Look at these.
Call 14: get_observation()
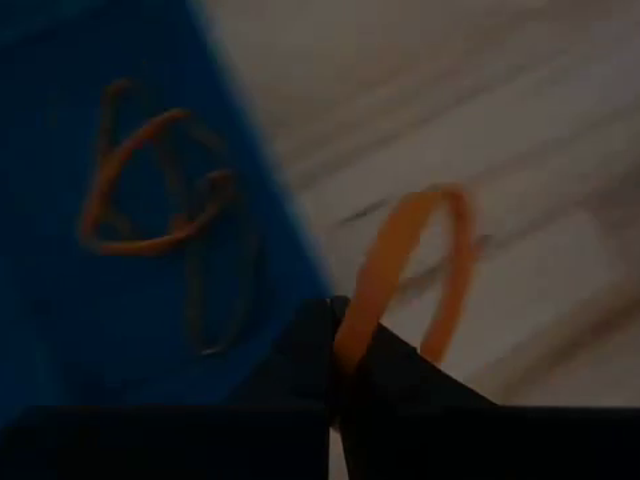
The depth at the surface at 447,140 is 8.2 inches.
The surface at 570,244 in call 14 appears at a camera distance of 8.5 inches.
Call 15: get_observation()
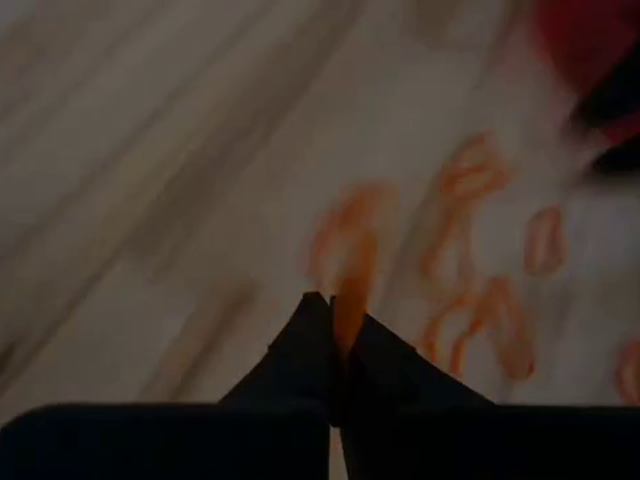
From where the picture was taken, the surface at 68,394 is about 6.5 inches away.
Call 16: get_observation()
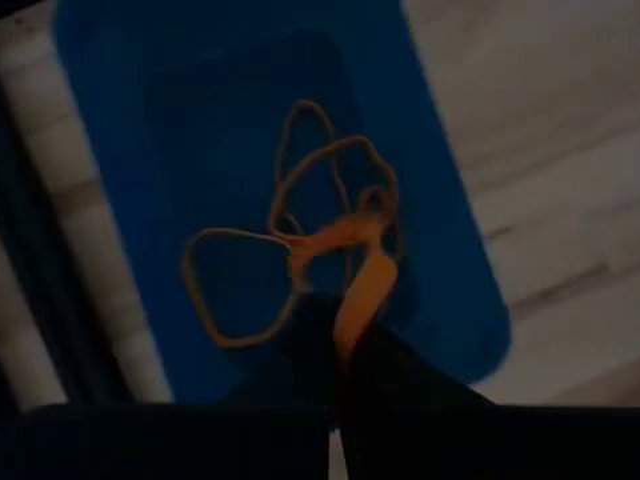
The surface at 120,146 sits 6.9 inches from the camera.
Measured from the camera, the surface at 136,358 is 8.3 inches away.
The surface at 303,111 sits 8.7 inches from the camera.
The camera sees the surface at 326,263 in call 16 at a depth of 8.7 inches.
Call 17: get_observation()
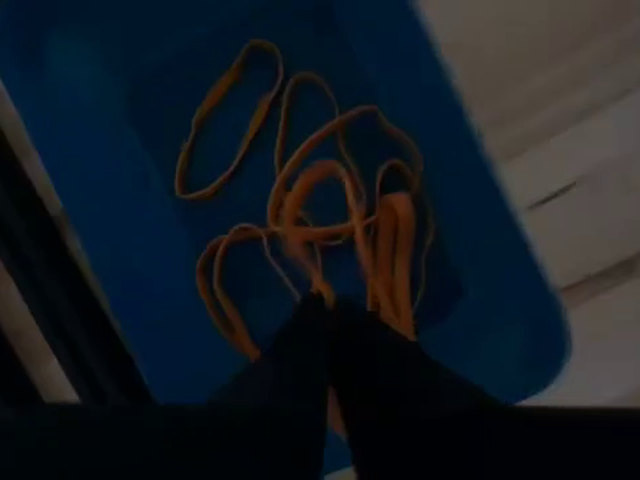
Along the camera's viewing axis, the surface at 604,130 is 7.2 inches out.
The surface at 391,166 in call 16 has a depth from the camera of 8.6 inches.
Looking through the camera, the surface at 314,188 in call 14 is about 7.7 inches away.
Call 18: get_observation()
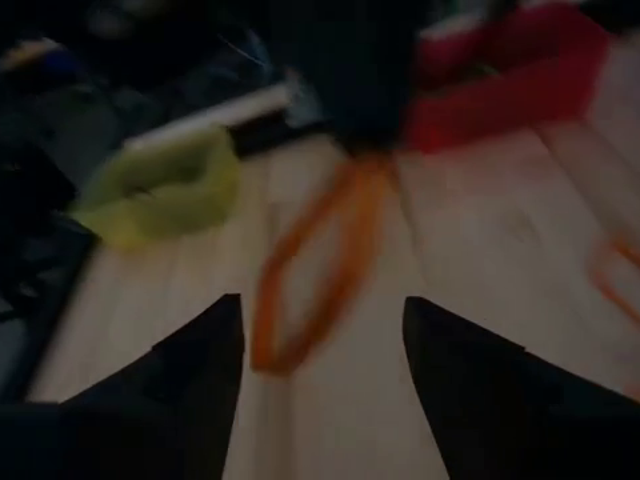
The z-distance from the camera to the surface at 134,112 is 122.5 inches.
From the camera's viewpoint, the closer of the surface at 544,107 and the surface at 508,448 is the surface at 508,448.
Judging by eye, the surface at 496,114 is 16.6 inches from the camera.
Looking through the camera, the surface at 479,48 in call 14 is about 8.3 inches away.
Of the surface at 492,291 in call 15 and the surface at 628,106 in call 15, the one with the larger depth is the surface at 492,291 in call 15.
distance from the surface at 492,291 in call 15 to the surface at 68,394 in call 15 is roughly 11.2 inches
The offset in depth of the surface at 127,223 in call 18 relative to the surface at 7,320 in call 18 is -56.2 inches.
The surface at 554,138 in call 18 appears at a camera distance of 16.1 inches.
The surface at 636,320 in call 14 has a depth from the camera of 8.6 inches.
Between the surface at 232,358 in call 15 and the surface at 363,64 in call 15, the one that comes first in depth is the surface at 232,358 in call 15.
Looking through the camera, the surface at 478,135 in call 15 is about 14.2 inches away.
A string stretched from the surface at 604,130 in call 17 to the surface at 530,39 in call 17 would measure 1.9 inches.
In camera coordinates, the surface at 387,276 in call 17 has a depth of 7.0 inches.
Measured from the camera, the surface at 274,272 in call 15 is 9.0 inches away.
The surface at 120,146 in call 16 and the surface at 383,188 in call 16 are 4.9 inches apart.
